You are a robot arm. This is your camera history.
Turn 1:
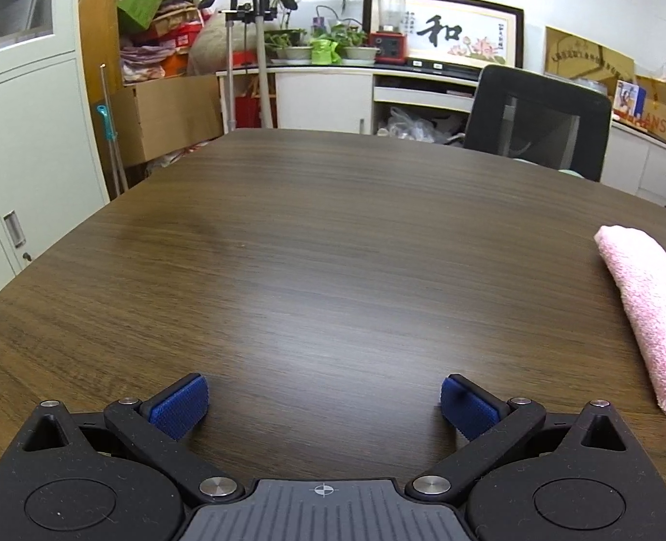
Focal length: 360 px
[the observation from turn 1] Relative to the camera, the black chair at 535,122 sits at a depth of 865 mm.
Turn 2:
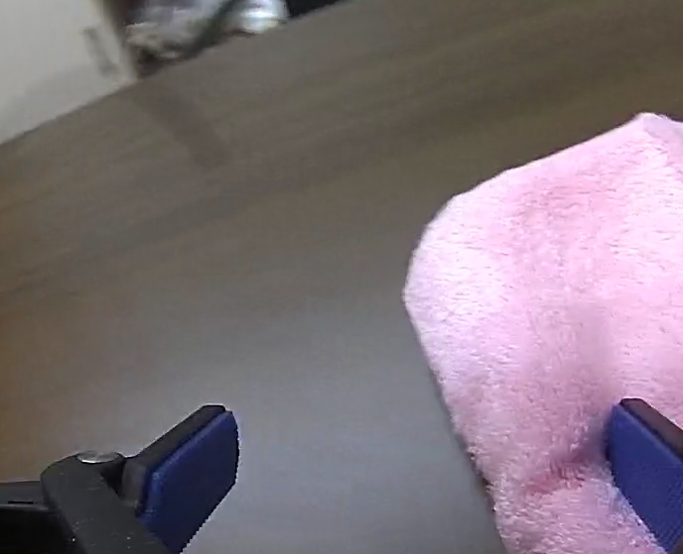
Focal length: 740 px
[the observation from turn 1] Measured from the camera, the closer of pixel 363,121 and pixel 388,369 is pixel 388,369.
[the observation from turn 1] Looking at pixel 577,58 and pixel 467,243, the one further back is pixel 577,58.
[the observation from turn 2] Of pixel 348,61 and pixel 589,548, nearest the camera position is pixel 589,548.
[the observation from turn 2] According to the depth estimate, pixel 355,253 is 242 mm from the camera.
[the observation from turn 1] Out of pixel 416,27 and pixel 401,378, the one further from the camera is pixel 416,27.
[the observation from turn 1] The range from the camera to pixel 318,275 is 217 mm.
